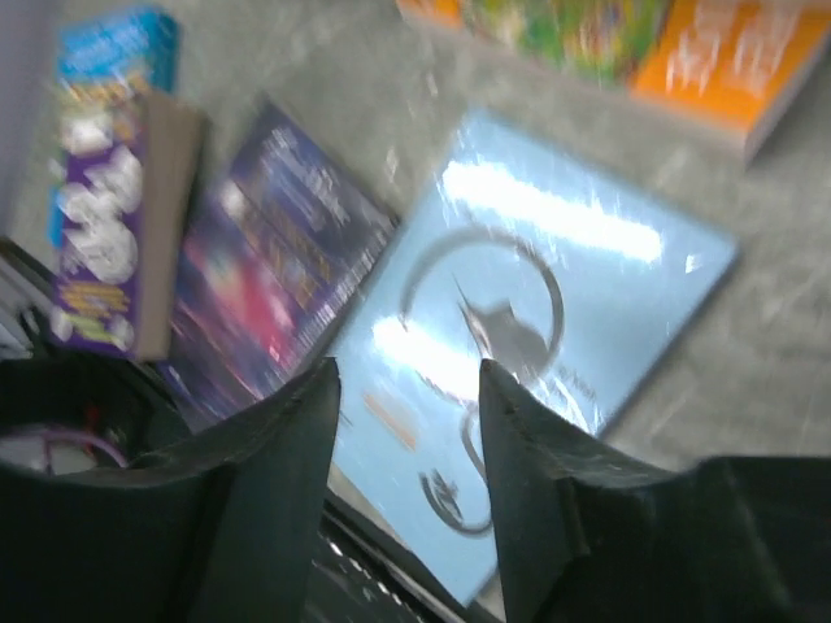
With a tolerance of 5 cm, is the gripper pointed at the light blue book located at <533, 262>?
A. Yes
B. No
B
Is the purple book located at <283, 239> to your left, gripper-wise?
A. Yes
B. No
A
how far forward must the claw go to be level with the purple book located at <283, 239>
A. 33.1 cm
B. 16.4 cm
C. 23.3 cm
B
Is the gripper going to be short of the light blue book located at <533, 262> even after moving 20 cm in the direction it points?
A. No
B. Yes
A
